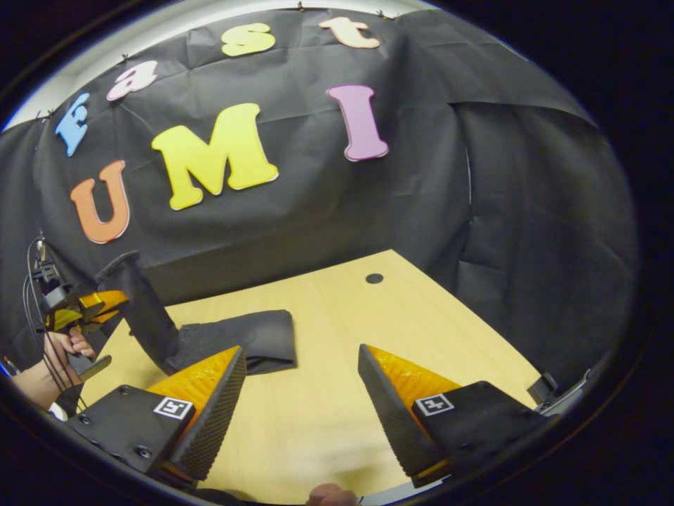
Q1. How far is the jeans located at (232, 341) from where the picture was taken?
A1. 41.9 cm

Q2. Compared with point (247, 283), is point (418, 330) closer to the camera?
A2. yes

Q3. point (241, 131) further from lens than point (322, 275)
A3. no

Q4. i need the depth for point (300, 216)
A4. 68.0 cm

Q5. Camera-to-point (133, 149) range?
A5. 44.0 cm

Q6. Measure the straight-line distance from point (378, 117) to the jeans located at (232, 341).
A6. 84.0 cm

